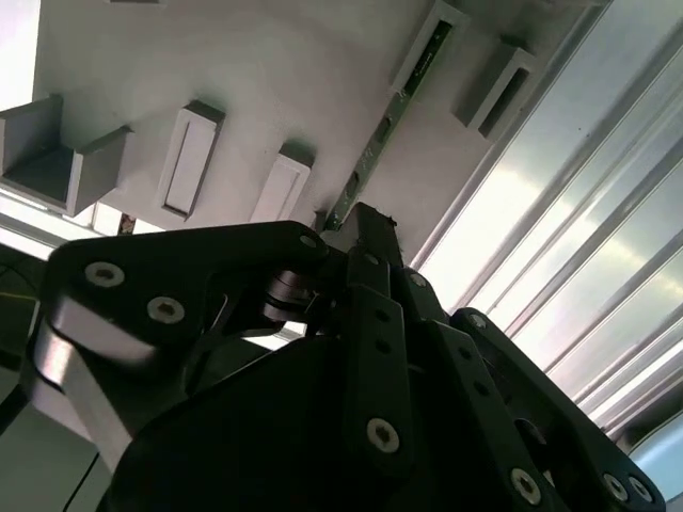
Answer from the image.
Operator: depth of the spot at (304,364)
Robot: Approximately 82 millimeters.
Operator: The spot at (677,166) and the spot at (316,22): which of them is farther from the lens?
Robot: The spot at (677,166).
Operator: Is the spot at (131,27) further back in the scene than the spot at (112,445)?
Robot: Yes.
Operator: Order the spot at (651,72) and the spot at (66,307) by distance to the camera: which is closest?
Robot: The spot at (66,307).
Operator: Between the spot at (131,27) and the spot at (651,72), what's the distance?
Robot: Approximately 233 millimeters.
